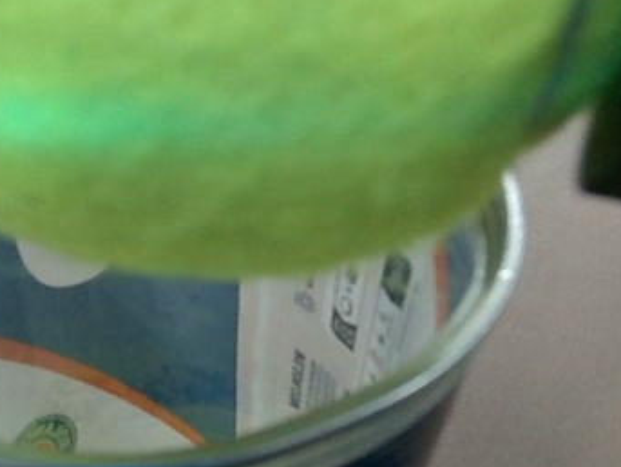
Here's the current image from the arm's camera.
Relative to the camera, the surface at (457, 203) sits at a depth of 3 in.
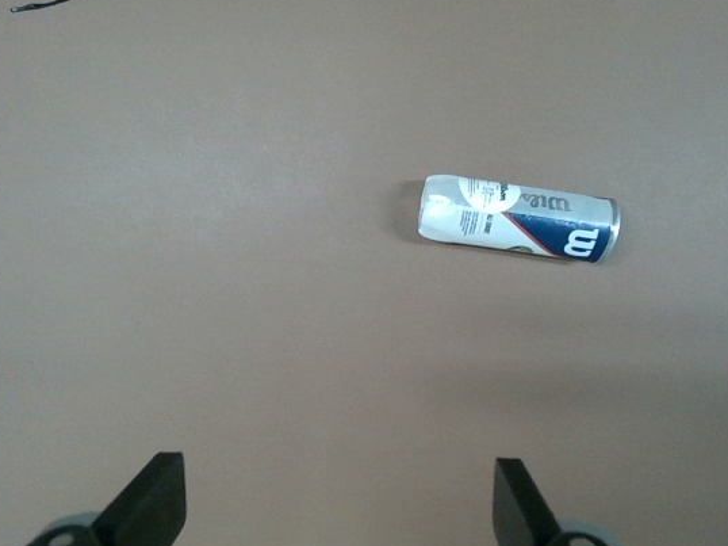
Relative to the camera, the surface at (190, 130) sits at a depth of 25 in.
